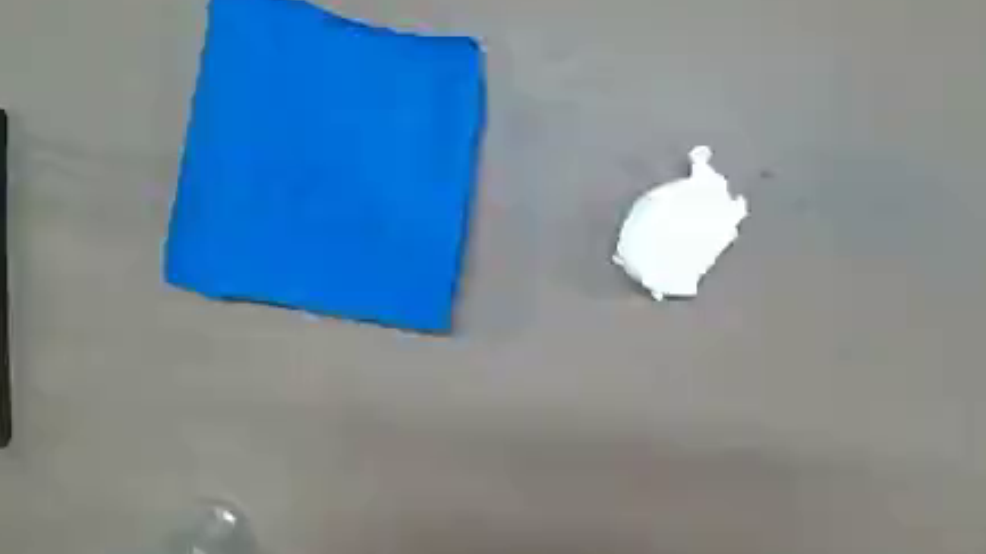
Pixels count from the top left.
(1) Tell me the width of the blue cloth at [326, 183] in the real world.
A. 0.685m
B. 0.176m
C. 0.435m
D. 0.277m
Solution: B
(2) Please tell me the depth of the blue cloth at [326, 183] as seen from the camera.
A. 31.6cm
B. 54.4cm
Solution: B
